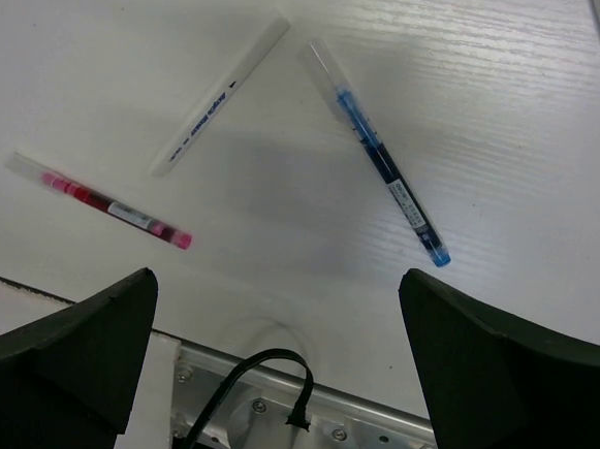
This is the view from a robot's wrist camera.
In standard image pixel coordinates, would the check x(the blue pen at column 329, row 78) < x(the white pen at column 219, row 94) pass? no
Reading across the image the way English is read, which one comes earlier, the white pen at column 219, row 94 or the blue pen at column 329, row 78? the white pen
